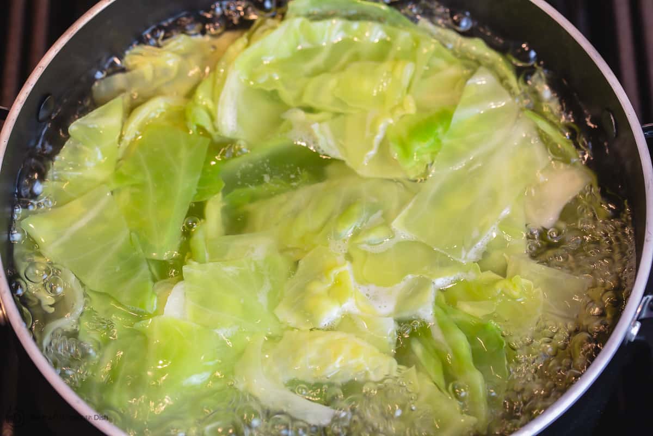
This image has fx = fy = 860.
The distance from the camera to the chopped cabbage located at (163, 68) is 38.6 centimeters.
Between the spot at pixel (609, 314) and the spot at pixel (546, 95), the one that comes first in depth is the spot at pixel (609, 314).
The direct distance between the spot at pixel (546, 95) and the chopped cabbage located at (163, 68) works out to 17.1 centimeters.
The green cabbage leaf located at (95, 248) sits 33.8 centimeters from the camera.
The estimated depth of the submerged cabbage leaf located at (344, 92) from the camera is 36.9 centimeters.
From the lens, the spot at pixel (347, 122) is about 36.6 centimeters away.
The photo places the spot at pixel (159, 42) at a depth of 40.1 centimeters.
